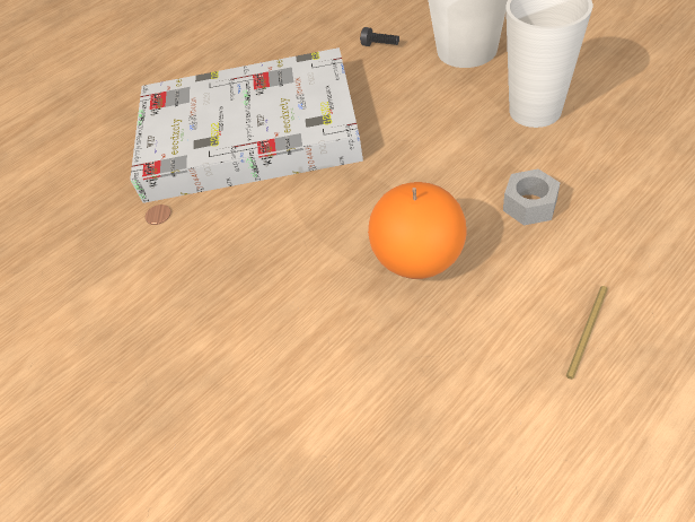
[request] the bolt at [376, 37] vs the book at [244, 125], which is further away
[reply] bolt
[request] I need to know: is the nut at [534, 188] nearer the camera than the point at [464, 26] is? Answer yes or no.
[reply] Yes.
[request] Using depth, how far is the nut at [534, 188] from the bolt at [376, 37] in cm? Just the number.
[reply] 26.5
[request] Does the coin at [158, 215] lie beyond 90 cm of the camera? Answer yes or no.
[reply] No.
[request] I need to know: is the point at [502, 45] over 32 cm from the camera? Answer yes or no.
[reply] Yes.
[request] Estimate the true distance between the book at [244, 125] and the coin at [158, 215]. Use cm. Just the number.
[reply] 11.1
